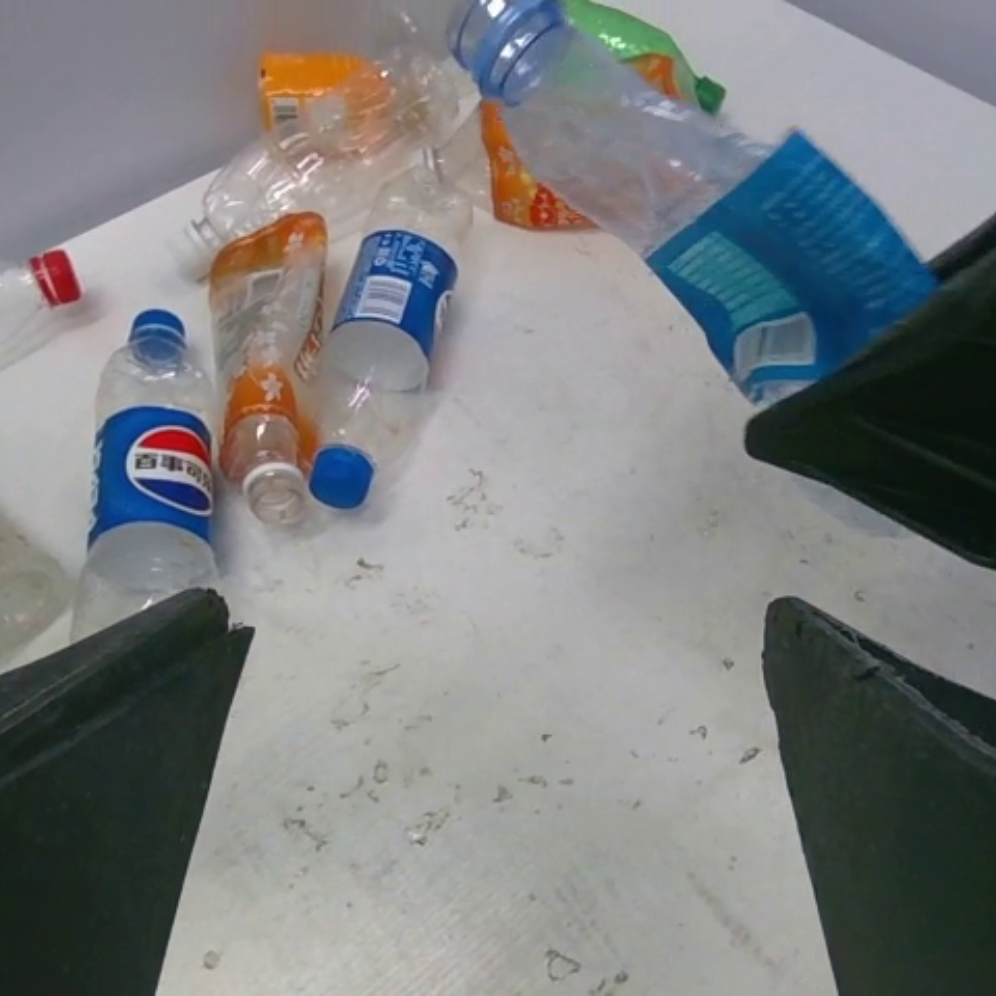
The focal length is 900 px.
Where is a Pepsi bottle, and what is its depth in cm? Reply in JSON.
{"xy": [152, 561], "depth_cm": 41.3}
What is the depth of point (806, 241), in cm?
23.0
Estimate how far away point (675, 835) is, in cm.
38.7
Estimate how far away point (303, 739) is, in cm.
41.5
